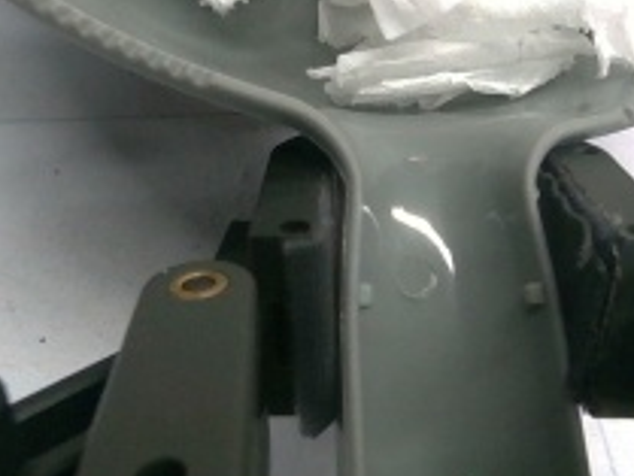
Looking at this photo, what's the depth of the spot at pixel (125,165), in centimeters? 12.9cm
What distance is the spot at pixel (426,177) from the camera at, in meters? 0.093m
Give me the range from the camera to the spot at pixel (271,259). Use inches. 3.0in
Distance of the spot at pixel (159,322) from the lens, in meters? 0.070m
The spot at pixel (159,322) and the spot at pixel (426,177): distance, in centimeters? 4.3cm
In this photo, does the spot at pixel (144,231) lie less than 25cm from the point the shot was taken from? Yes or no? Yes
